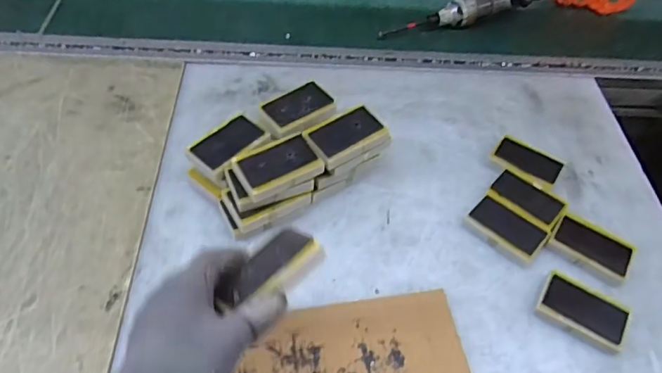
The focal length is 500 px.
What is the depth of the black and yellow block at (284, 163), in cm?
50.5
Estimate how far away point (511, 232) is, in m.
0.538
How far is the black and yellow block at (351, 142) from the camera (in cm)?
53.8
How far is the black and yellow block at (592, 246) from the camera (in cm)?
53.5
